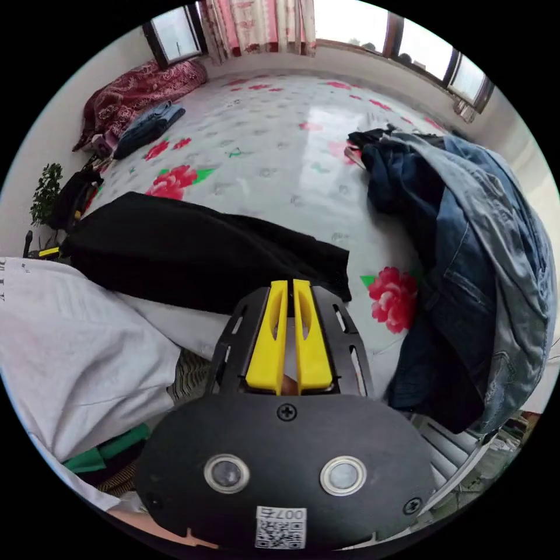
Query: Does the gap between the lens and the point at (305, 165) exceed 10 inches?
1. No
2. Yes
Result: 2. Yes
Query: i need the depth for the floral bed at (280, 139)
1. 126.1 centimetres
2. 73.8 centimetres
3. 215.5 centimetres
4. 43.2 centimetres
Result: 4. 43.2 centimetres
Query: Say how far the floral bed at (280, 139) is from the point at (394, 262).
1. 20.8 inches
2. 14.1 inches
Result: 1. 20.8 inches
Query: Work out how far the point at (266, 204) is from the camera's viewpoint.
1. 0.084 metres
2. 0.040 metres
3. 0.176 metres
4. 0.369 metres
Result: 4. 0.369 metres
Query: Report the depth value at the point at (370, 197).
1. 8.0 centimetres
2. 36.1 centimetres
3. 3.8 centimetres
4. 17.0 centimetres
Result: 2. 36.1 centimetres
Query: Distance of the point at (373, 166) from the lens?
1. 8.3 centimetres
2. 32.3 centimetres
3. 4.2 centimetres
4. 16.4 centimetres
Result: 2. 32.3 centimetres
